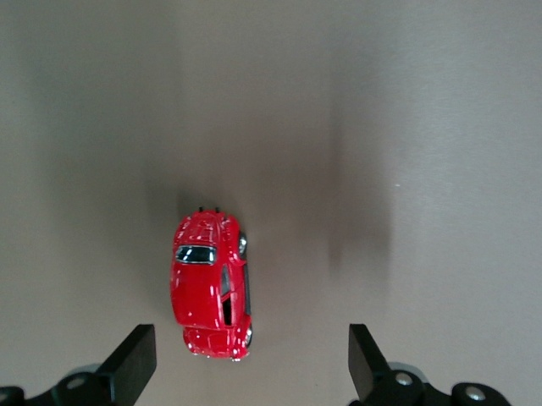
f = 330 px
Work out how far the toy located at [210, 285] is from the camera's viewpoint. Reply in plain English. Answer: I'd say 0.194 m.
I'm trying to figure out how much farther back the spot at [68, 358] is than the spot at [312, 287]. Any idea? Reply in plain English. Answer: By about 0.074 m.
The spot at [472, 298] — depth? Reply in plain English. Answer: Around 0.192 m.
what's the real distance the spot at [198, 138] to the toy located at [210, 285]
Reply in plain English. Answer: Approximately 0.091 m.
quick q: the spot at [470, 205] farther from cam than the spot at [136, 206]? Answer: no
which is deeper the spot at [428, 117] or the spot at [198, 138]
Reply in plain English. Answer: the spot at [198, 138]
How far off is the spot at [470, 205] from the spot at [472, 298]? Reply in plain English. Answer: Straight line: 0.057 m.
